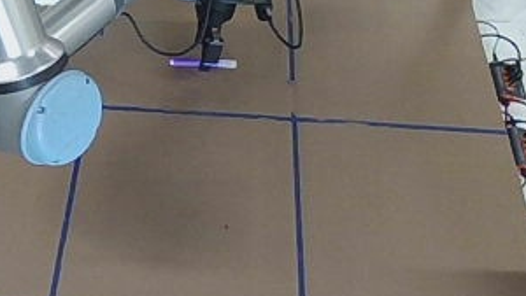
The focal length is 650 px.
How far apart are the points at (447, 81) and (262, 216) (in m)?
0.500
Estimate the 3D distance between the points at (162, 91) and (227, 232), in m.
0.323
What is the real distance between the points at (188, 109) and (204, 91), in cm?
5.2
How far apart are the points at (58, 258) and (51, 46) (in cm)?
45.1
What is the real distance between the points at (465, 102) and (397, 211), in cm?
29.7
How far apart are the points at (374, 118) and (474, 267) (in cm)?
32.4
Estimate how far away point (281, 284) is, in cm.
105.0
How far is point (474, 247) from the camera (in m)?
1.087
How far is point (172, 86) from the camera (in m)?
1.286
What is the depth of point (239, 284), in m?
1.053
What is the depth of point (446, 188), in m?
1.154
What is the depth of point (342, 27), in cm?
138.4
